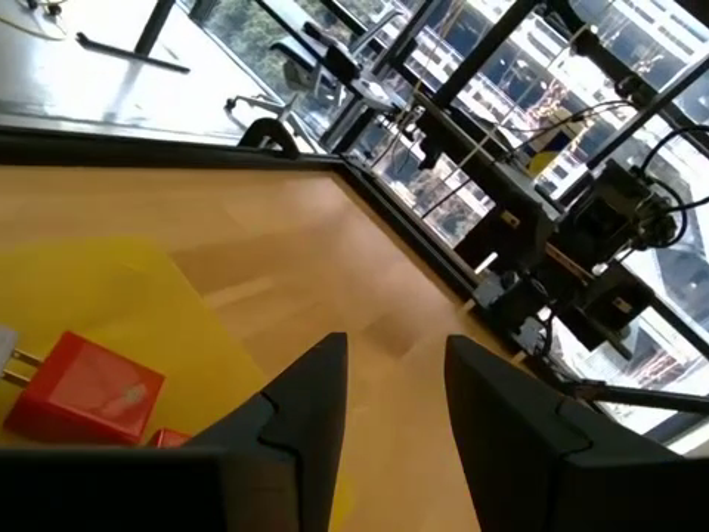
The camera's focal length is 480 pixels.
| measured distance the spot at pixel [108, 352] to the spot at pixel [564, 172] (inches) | 59 |
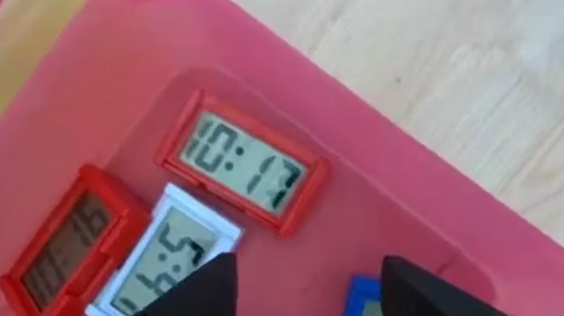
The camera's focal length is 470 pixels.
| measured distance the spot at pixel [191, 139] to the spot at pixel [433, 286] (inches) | 5 |
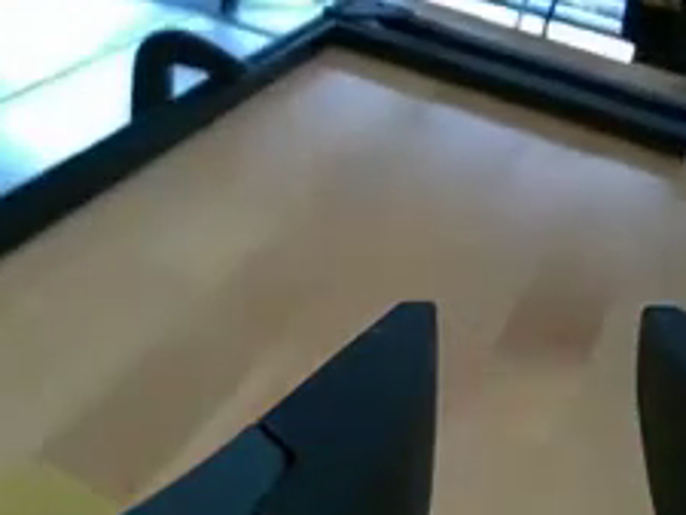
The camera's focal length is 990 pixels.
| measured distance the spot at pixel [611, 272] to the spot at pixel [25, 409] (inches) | 13 |
